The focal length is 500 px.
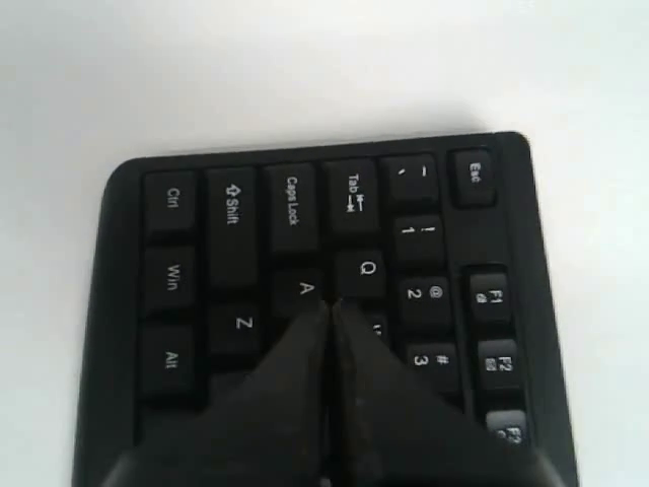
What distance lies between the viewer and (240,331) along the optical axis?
14.6cm

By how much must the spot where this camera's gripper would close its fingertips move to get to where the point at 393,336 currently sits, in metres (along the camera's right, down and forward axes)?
(0.019, -0.001, 0.025)

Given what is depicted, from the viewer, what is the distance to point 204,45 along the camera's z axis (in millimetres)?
186

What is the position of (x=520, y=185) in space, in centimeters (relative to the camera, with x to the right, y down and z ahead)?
(6.1, -1.2, 15.5)

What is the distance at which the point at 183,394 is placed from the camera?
5.66 inches

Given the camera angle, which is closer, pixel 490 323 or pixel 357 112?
pixel 490 323

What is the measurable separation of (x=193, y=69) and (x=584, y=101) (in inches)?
5.59

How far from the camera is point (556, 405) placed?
142 millimetres

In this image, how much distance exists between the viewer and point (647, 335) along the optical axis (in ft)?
0.54

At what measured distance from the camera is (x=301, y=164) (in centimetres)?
15.7

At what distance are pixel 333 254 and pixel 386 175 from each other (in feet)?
0.10

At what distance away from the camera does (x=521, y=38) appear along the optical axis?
0.615 feet

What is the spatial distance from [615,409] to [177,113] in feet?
0.57

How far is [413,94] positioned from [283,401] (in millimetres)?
137

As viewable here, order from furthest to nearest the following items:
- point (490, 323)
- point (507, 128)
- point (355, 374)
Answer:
point (507, 128) > point (490, 323) > point (355, 374)

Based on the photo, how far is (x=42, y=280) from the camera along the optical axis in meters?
0.17

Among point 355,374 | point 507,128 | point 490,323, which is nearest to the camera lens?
point 355,374

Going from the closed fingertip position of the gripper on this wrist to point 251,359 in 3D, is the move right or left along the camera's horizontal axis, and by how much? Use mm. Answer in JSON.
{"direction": "left", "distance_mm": 22}

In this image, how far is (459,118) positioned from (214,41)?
3.72 inches

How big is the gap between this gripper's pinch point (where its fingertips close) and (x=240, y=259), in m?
0.05

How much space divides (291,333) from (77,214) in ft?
0.36

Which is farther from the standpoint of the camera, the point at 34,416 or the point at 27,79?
the point at 27,79

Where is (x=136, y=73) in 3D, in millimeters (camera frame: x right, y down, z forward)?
(-68, -54, 183)

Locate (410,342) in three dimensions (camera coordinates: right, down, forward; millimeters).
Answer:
(25, 34, 144)

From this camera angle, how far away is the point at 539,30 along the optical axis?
0.617 feet

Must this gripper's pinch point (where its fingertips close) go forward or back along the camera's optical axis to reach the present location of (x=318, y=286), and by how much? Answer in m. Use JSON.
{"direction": "forward", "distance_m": 0.028}

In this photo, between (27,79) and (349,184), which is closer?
(349,184)
